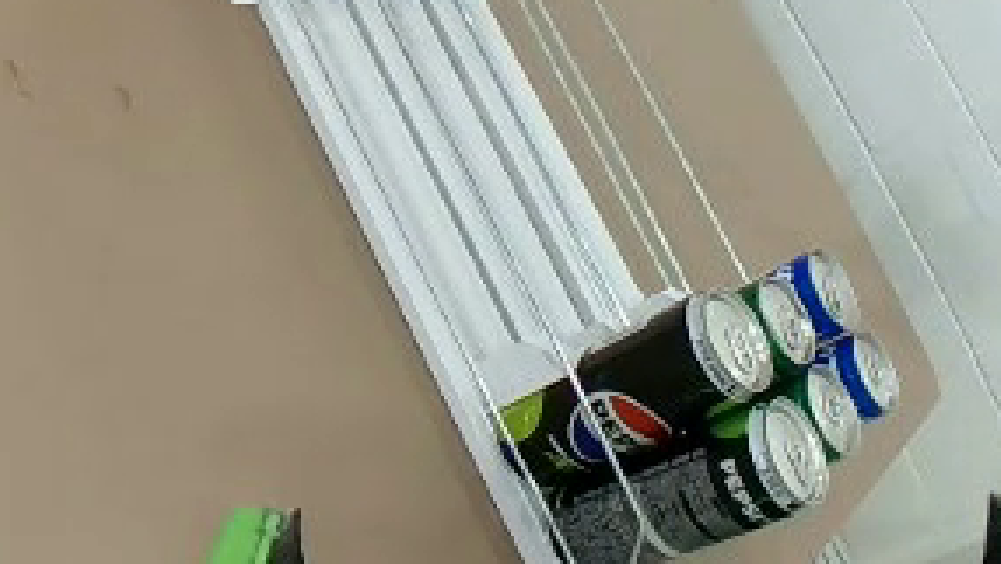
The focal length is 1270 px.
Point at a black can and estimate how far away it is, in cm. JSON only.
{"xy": [694, 359], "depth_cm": 55.6}
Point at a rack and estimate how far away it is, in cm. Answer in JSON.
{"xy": [502, 253], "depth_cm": 72.2}
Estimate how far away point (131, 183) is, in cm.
55.2
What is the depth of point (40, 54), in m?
0.549
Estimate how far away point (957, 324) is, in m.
1.999
